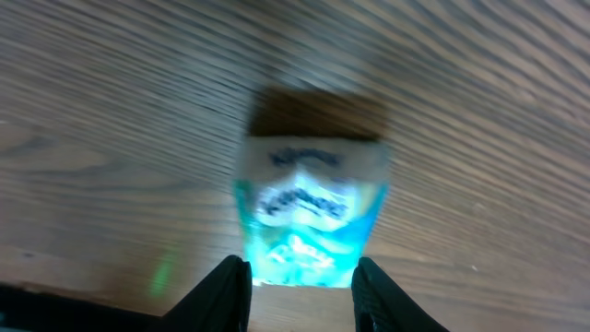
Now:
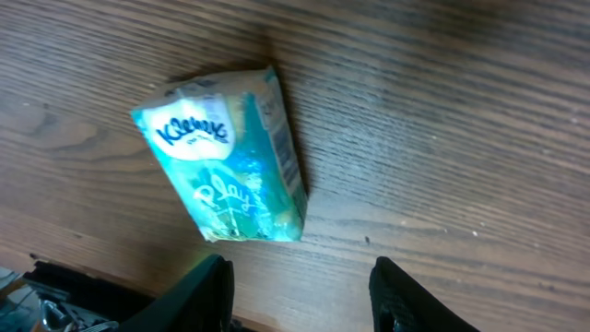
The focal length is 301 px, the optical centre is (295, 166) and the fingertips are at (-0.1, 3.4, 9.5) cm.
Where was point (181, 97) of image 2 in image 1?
[300, 172]
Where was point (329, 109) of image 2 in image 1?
[399, 175]
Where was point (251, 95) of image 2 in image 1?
[383, 184]
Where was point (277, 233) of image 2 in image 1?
[336, 283]
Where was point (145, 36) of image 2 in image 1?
[226, 85]
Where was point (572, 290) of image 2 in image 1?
[522, 303]
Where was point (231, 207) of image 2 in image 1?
[299, 261]
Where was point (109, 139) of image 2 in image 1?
[123, 171]
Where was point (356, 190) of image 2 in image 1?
[390, 235]
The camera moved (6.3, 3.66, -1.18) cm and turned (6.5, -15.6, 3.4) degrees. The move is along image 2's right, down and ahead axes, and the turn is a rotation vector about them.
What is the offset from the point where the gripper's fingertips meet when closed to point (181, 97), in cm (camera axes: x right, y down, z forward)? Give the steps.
Match in image 1: (300, 172)
Lens distortion: small
With the camera's turn undone = (300, 172) rotated by (-6.5, 15.6, -3.4) degrees = (386, 205)
Disparity in x = 386 - 181 = 205 px
Pixels from centre = 386 - 295 = 91 px
Depth = (focal length × move right - pixels from centre × move ahead) / disparity = (301 × 6.3 - 91 × (-1.18)) / 205 = (1896.3 - (-107.38)) / 205 = 2003.68 / 205 = 9.8 cm
Right of the camera = (x - centre x) × depth / focal length = (181 - 295) × 9.8 / 301 = -3.7 cm
Down from the camera = (y - centre y) × depth / focal length = (97 - 166) × 9.8 / 301 = -2.2 cm
From the fingertips = (right, down, depth) - fingertips = (-3.7, -2.2, 9.8) - (-0.1, 3.4, 9.5) = (-3.6, -5.6, 0.3) cm
Between the fingers? no
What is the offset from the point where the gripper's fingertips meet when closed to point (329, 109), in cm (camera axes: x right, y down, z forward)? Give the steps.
Match in image 1: (399, 175)
Lens distortion: small
With the camera's turn undone = (399, 175) rotated by (-6.5, 15.6, -3.4) degrees = (506, 204)
Disparity in x = 506 - 329 = 177 px
Pixels from centre = 506 - 295 = 211 px
Depth = (focal length × move right - pixels from centre × move ahead) / disparity = (301 × 6.3 - 211 × (-1.18)) / 177 = (1896.3 - (-248.98)) / 177 = 2145.28 / 177 = 12.1 cm
Right of the camera = (x - centre x) × depth / focal length = (329 - 295) × 12.1 / 301 = 1.4 cm
Down from the camera = (y - centre y) × depth / focal length = (109 - 166) × 12.1 / 301 = -2.3 cm
From the fingertips = (right, down, depth) - fingertips = (1.4, -2.3, 12.1) - (-0.1, 3.4, 9.5) = (1.5, -5.7, 2.6) cm
Between the fingers? no
